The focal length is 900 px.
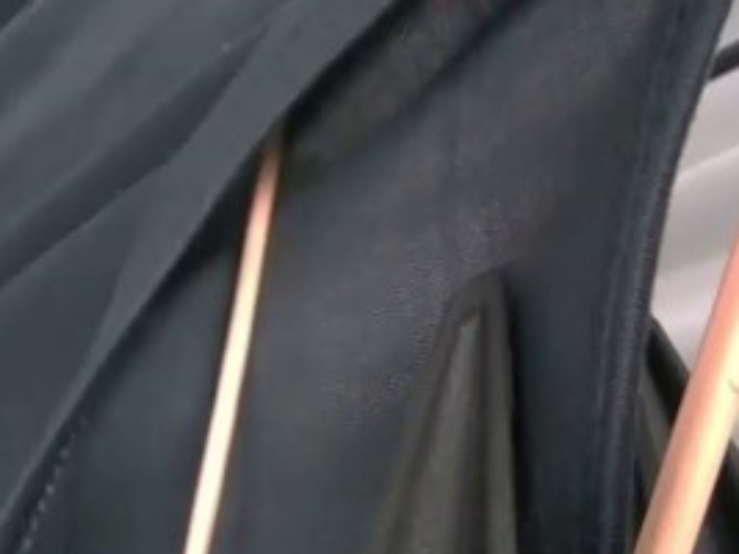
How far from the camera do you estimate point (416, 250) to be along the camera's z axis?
6.10 inches

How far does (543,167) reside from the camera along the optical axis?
136 millimetres

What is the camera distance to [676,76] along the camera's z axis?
0.377ft

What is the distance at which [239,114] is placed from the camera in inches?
7.03

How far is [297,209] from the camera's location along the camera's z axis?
17.6 cm

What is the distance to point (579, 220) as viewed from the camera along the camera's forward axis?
12.6cm

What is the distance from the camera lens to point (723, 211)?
1.321 meters

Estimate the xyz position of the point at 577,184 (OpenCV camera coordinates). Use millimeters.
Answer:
(31, -13, 129)

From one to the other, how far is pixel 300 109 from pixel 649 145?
0.262ft

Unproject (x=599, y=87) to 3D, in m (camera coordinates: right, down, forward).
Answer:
(0.034, -0.028, 0.130)

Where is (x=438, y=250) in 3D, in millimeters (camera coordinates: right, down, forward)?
(12, -4, 151)

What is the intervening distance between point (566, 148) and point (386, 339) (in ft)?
0.151

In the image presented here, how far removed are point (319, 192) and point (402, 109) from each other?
0.023 metres

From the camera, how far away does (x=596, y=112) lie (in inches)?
5.08

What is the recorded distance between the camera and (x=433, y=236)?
0.501 feet
